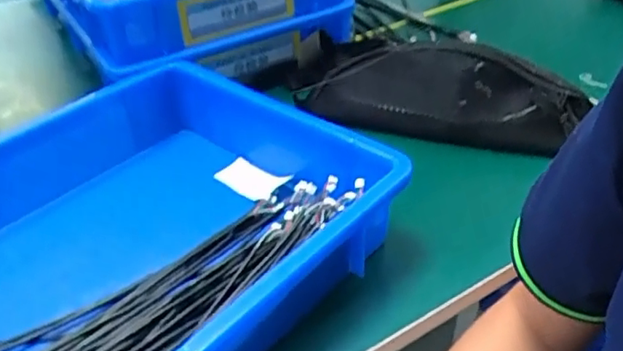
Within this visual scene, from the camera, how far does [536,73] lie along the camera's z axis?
546 millimetres

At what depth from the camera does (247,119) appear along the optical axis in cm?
52.8

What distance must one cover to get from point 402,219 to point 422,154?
0.094 metres

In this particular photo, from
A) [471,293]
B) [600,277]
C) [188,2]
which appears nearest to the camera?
[600,277]

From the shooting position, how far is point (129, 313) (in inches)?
15.70

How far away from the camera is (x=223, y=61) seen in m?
0.618

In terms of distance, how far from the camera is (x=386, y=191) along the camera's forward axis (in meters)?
0.395

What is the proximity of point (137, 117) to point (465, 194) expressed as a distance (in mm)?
327

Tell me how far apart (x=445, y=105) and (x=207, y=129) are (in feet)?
0.768

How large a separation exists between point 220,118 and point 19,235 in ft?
0.661

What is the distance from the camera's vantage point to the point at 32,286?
453 millimetres

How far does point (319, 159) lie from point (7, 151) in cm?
25.5

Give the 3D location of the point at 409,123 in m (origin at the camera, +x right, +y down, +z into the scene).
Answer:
(0.095, -0.051, 0.563)

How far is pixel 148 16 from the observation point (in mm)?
588

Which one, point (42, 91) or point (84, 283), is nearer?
point (84, 283)

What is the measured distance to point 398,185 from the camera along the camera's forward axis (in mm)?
402

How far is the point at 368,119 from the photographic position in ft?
1.918

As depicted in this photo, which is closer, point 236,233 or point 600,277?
point 600,277

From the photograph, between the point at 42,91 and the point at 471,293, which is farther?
the point at 42,91

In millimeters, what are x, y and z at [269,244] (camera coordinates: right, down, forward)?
(-30, 50, 420)

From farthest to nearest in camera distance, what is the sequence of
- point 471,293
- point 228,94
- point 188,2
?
point 188,2 > point 228,94 > point 471,293

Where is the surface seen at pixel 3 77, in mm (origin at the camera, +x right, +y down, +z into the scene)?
(-488, -155, 915)

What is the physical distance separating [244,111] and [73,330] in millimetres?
232
